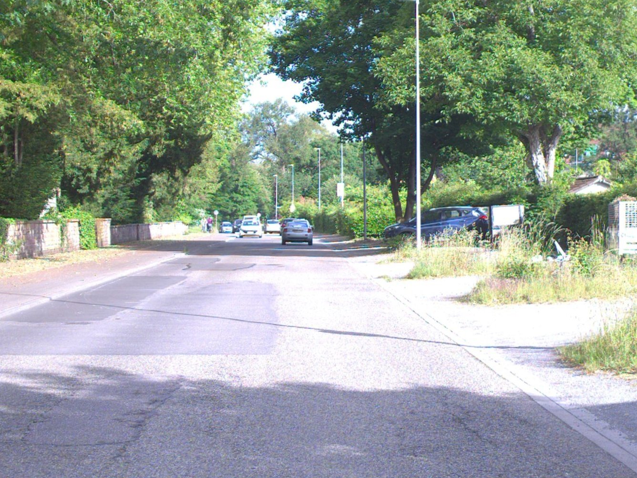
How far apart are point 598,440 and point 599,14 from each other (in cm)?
4464

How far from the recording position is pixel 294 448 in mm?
9429

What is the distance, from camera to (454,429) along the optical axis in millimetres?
10479

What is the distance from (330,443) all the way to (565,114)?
44.9m

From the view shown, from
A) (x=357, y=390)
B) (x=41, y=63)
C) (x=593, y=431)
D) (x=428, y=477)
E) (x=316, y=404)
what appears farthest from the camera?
(x=41, y=63)

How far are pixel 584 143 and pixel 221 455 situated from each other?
2290 inches

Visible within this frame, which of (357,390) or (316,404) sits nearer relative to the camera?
(316,404)

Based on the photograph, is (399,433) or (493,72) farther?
(493,72)

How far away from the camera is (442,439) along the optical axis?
1003cm

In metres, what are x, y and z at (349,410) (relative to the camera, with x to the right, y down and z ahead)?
(0.22, 1.19, 11.42)

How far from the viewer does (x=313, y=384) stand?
13.1 m

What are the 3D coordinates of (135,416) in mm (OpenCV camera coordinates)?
(-1209, 1162, 10805)

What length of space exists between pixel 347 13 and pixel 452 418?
59635mm

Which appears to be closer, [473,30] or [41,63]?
[41,63]

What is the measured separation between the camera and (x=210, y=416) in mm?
10929

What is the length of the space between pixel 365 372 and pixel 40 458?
18.7 feet

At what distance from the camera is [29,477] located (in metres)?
8.29

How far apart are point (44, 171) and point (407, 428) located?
48.4m

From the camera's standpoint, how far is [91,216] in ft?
231

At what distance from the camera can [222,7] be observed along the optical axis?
4660 centimetres

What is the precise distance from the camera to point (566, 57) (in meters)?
53.7

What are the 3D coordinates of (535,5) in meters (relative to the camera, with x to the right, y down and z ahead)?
(7.06, -7.58, 53.17)

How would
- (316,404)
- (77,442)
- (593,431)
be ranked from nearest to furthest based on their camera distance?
(77,442), (593,431), (316,404)
